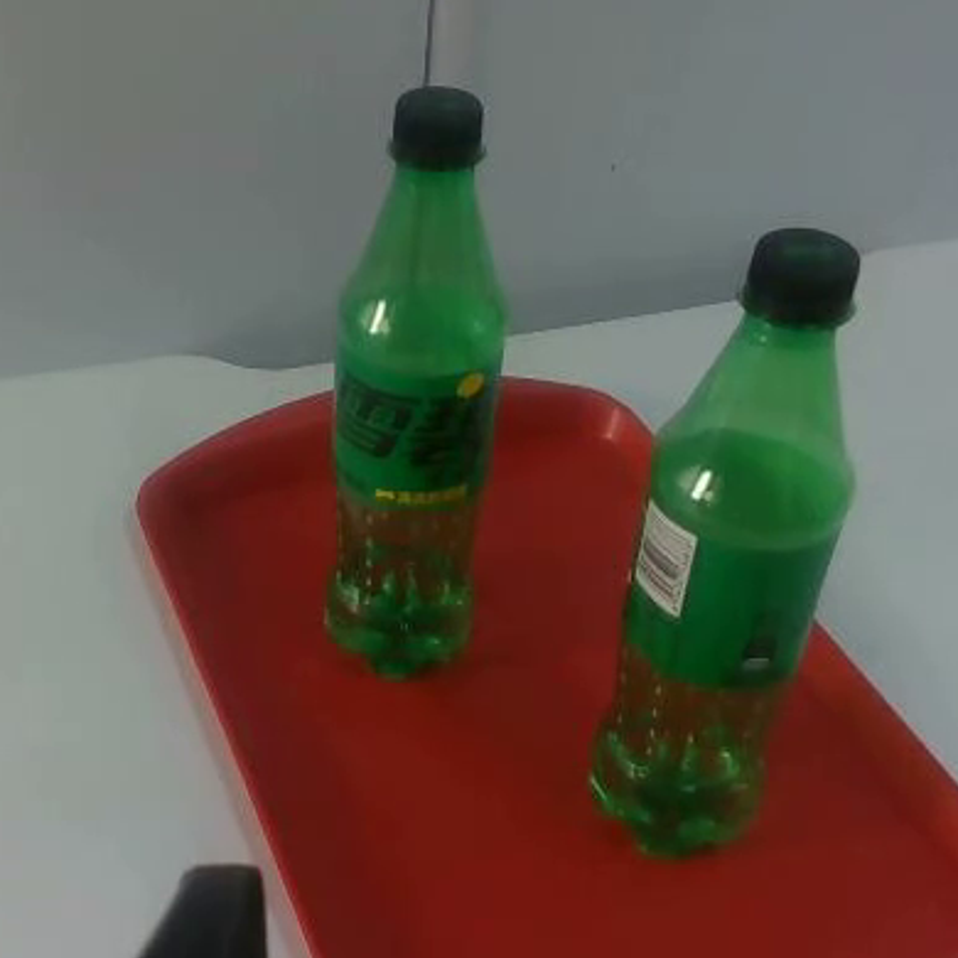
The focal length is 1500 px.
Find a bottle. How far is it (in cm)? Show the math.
Location: (752, 475)
Opposite edges: (644, 523), (829, 560)
Size in the image = √((829 - 644)² + (560 - 523)²) = 189 px
True size ≈ 5.6 cm
Depth = focal length × true size / size in the image = 1500 × 5.6 / 189 = 44.4 cm
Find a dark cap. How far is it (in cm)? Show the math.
Location: (436, 133)
Opposite edges: (394, 127), (480, 127)
Size in the image = 480 - 394 = 86 px
True size ≈ 2.7 cm
Depth = focal length × true size / size in the image = 1500 × 2.7 / 86 = 47.1 cm
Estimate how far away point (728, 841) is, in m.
0.558
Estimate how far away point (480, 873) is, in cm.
54.9
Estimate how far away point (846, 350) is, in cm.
82.4
